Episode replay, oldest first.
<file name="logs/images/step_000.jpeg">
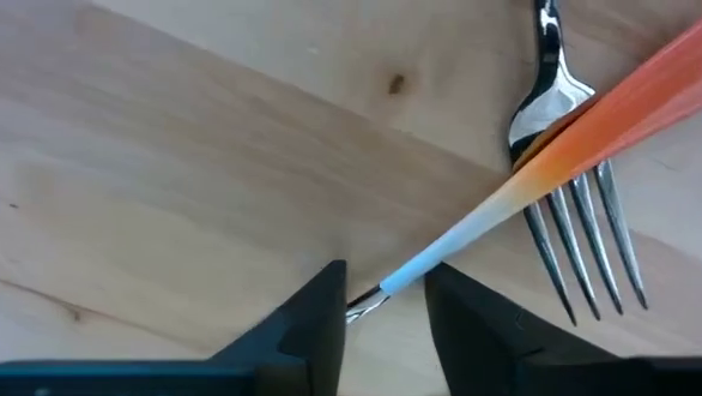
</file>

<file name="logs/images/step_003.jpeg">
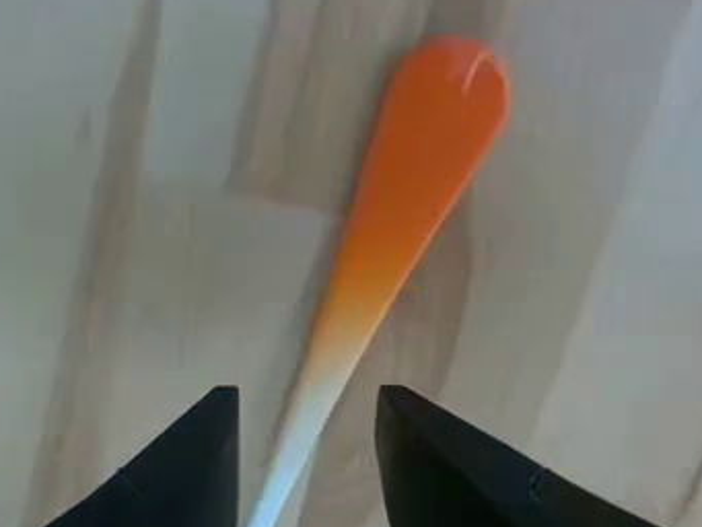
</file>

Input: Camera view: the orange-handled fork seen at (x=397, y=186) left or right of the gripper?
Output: Right.
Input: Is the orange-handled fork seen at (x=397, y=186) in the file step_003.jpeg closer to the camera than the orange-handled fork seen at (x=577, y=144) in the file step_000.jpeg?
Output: No.
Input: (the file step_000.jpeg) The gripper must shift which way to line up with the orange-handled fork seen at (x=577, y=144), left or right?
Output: Right.
